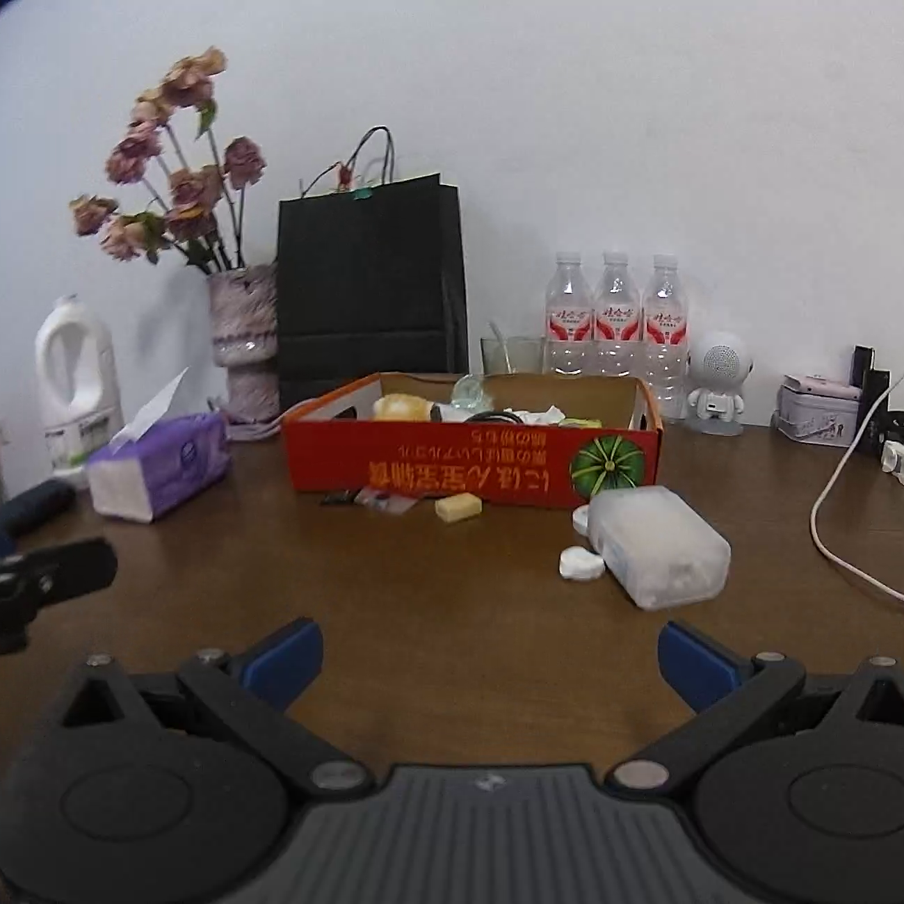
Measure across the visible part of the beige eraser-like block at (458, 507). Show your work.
Real span ≈ 3.7 cm
Edge pixels: (436, 513), (481, 502)
Apparent span = √((481 - 436)² + (513 - 502)²) = 46 px
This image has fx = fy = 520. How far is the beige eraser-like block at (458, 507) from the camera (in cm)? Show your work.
Depth = focal length · real span / apparent span = 520 · 3.7 / 46 = 41.8 cm
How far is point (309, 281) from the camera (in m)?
0.62
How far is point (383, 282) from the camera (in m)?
0.60
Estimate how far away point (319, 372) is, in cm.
66.3
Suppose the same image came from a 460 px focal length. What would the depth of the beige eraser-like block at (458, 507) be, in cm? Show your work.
Depth = focal length · real span / apparent span = 460 · 3.7 / 46 = 37.0 cm
